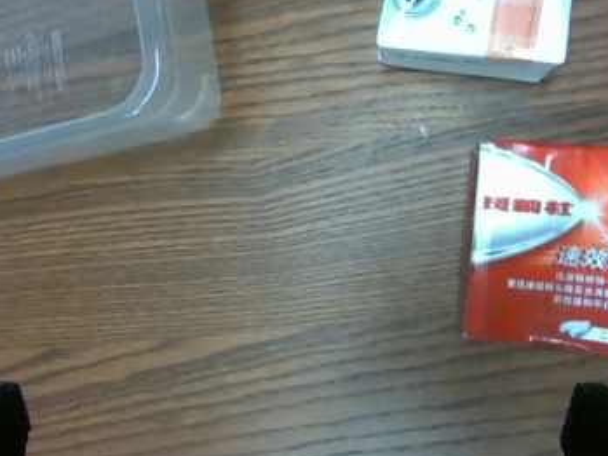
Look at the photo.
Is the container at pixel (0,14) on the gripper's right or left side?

Pretty sure it's left.

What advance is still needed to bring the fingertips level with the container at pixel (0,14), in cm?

It's 28 centimetres.

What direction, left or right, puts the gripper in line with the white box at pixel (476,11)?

Right for the white box at pixel (476,11).

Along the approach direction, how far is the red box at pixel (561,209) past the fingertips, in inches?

6 inches along the approach axis.

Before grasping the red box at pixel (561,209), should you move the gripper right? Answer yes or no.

Yes

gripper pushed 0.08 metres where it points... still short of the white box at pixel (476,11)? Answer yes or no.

Yes

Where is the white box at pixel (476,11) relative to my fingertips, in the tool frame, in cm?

The gripper should go 8 centimetres to the right, 5 centimetres up and 18 centimetres forward.

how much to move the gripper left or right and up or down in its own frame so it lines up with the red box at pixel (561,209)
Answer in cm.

Aligning the claw with the red box at pixel (561,209) in the gripper's frame takes 11 centimetres to the right and 3 centimetres down.

